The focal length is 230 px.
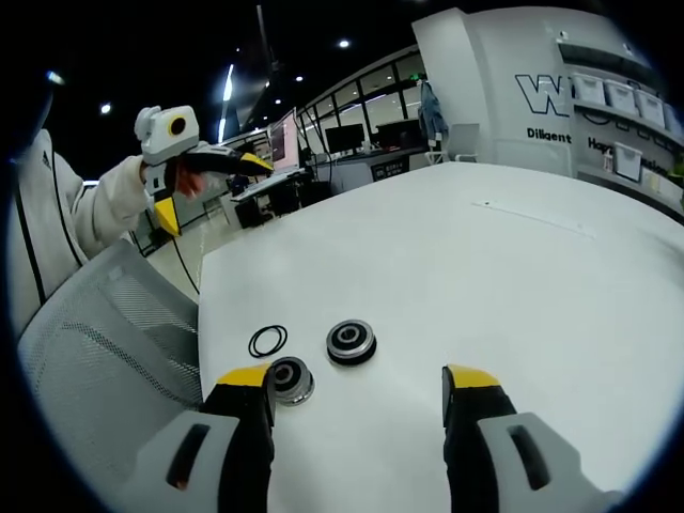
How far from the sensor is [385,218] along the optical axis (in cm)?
46.3

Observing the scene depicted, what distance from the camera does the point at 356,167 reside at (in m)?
2.19

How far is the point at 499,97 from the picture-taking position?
58.91 inches

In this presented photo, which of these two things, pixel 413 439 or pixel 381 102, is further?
pixel 381 102

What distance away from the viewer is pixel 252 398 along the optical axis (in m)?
0.07

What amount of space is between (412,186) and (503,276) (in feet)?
1.68

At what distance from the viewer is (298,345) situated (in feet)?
0.70

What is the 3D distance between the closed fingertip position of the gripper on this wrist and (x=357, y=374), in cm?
5.5

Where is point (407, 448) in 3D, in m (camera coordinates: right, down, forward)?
(0.036, 0.121, 0.107)

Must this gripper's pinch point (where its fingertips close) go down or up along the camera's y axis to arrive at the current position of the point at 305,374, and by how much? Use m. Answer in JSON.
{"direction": "down", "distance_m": 0.027}

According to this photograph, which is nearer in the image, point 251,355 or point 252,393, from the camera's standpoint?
point 252,393

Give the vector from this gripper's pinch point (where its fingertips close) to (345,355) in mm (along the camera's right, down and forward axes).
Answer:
(-10, 14, 47)

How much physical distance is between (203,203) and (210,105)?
2.50 metres

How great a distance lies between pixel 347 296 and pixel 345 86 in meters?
5.01

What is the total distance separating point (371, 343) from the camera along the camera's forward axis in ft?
0.59

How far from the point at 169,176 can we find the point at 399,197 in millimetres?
525

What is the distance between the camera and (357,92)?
3.57 metres

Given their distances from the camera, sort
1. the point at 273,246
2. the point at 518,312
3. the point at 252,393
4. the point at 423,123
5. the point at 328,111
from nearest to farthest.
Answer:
the point at 252,393, the point at 518,312, the point at 273,246, the point at 423,123, the point at 328,111

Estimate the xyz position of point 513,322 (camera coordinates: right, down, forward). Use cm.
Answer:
(15.1, 5.6, 16.8)

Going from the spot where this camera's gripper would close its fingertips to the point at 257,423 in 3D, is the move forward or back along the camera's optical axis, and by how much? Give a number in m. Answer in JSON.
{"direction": "back", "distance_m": 0.063}

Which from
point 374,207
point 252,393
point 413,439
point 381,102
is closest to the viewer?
point 252,393

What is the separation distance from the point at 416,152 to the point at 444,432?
257.3 cm

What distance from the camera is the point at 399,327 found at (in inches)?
8.13

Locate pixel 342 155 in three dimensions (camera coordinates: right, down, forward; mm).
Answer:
(-130, -1368, 2665)

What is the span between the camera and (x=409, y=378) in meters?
0.16

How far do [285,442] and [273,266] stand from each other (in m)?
0.30

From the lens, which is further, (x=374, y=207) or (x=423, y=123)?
(x=423, y=123)
